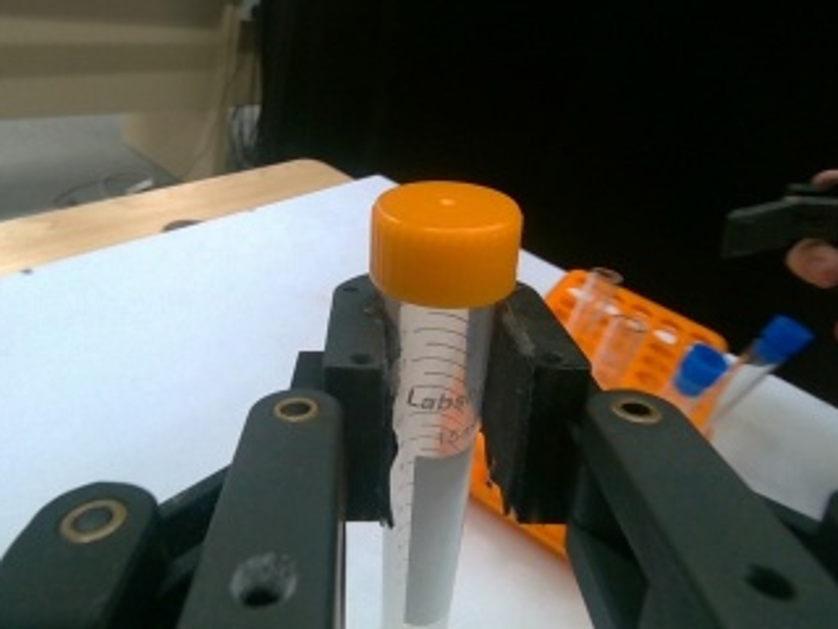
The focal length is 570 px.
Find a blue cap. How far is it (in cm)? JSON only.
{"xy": [781, 339], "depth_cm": 26.3}
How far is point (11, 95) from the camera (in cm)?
136.8
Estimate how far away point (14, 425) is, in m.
0.277
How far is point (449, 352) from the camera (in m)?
0.090
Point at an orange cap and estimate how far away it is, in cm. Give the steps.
Position in the image: (446, 224)
Edges: (374, 240), (518, 248)
Size in pixels = sqrt((518 - 374)^2 + (248 - 240)^2) = 144 px
True size ≈ 2.2 cm
Distance from the camera = focal length * true size / size in pixels = 570 * 2.2 / 144 = 8.7 cm
